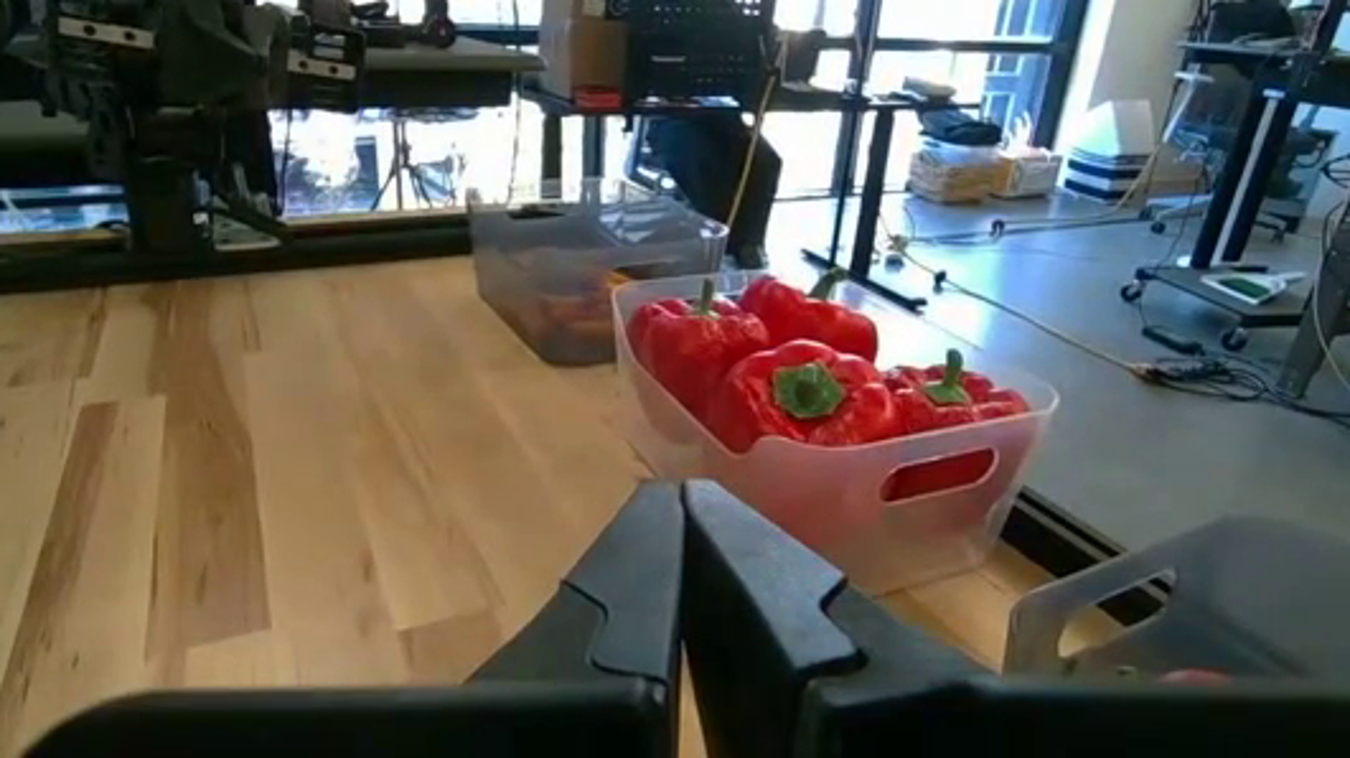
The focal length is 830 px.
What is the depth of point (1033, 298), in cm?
343.4
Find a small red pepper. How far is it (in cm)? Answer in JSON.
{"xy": [797, 311], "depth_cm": 42.1}
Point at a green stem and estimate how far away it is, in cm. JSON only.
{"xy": [809, 395], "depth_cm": 33.4}
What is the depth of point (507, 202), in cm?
65.2
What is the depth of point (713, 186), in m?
2.912
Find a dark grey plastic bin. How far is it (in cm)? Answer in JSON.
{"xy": [1285, 609], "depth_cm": 25.8}
